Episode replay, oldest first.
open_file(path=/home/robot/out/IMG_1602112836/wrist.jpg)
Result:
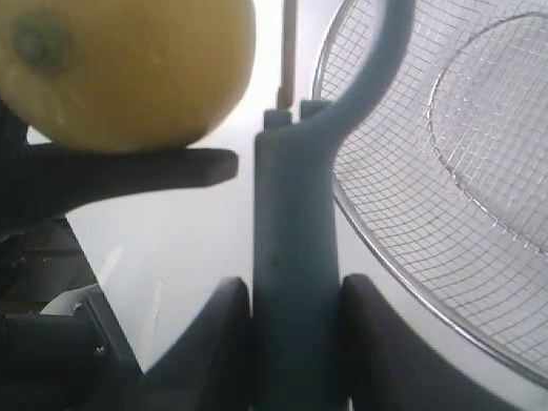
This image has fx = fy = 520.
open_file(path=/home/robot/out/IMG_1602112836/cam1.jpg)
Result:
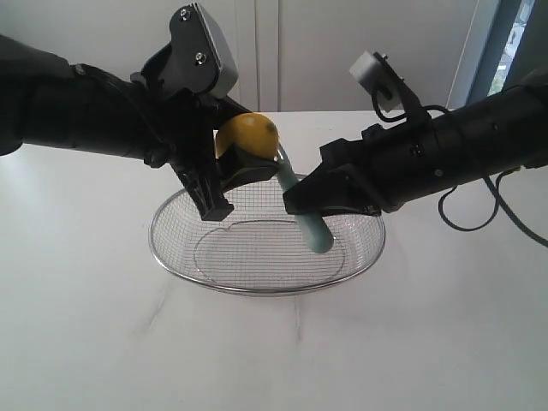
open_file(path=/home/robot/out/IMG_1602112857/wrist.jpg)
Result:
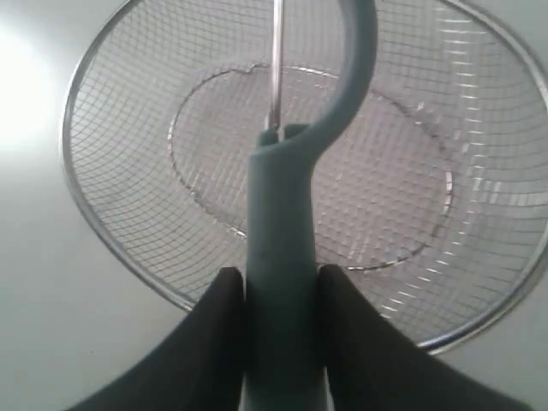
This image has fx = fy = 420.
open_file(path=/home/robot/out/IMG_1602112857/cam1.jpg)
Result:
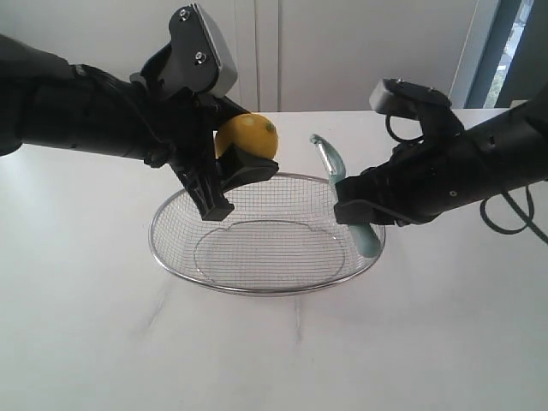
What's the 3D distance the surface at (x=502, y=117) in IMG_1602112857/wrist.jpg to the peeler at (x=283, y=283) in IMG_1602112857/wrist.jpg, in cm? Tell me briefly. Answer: Around 16.0 centimetres.
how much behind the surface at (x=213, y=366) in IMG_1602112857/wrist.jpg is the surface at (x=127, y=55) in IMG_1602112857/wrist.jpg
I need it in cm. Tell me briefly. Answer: 24.9 centimetres more distance.
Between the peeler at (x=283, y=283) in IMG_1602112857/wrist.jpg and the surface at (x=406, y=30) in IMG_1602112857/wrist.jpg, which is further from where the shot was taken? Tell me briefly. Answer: Looks like the surface at (x=406, y=30) in IMG_1602112857/wrist.jpg.
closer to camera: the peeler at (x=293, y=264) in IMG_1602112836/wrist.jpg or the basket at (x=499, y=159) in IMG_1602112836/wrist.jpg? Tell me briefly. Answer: The peeler, I think.
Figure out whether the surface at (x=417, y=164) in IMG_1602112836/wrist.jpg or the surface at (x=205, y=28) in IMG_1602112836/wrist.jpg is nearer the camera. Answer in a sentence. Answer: That's the surface at (x=205, y=28) in IMG_1602112836/wrist.jpg.
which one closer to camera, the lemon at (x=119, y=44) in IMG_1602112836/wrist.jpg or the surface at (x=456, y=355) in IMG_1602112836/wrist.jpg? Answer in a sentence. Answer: It looks like the lemon at (x=119, y=44) in IMG_1602112836/wrist.jpg is nearer.
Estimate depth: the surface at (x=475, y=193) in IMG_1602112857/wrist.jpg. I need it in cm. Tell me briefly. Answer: 23.0 centimetres from the camera.
